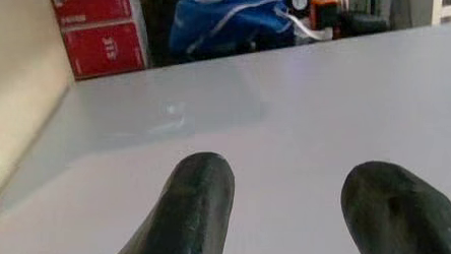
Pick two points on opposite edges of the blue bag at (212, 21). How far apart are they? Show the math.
Real span ≈ 26.4 cm
Edge pixels: (172, 26), (286, 12)
Span in pixels = √((286 − 172)² + (26 − 12)²) = 115 px
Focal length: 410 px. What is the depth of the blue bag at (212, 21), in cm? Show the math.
Depth = focal length × real span / span in pixels = 410 × 26.4 / 115 = 94.1 cm
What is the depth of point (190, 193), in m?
0.075
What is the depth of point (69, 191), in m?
0.422
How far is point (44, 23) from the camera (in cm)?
74.3
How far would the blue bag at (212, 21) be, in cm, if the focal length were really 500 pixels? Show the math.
Depth = focal length × real span / span in pixels = 500 × 26.4 / 115 = 114.8 cm
